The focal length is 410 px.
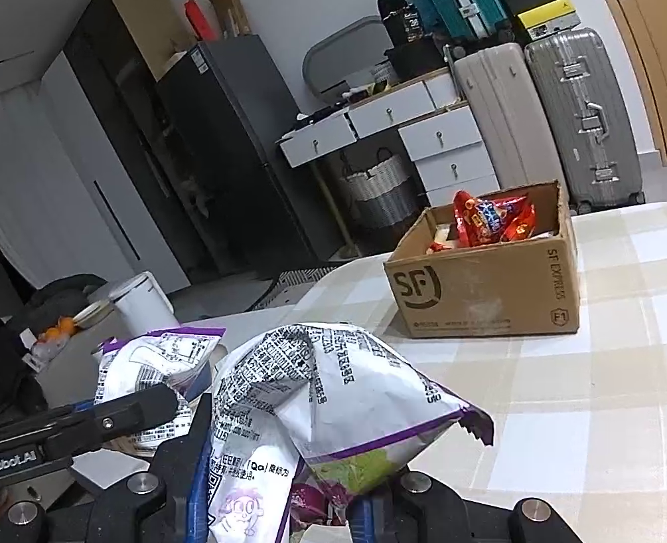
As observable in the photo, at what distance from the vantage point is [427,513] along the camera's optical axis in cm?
7.2

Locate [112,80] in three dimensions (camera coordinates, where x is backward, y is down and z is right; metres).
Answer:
(-2.516, -1.501, -1.611)

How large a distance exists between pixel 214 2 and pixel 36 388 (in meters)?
2.61

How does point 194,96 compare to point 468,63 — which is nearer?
point 468,63

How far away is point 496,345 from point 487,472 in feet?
0.53

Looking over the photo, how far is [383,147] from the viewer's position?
6.807ft

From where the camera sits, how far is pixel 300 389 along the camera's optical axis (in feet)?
0.30

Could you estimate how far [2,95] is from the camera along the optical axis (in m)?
2.59

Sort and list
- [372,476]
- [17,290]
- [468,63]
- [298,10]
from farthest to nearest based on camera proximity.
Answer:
[17,290]
[298,10]
[468,63]
[372,476]

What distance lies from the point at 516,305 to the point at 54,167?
154.04 inches

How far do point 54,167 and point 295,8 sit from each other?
2.57m

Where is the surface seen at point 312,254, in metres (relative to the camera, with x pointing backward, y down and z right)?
(-2.464, -0.100, -0.127)

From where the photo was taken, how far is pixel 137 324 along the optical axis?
1080 mm

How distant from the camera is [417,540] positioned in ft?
0.23

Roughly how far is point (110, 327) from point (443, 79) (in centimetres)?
167.8

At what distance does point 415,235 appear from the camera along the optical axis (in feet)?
1.65

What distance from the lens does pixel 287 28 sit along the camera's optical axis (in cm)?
226.6

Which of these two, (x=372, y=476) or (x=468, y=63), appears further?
(x=468, y=63)

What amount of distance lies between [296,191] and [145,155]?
1.35 m

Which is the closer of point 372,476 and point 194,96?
point 372,476

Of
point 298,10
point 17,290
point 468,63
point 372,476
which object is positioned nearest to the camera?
point 372,476

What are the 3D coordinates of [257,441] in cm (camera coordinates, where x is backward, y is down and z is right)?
(-9.2, 4.1, -1.8)

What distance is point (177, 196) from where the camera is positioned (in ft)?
9.45
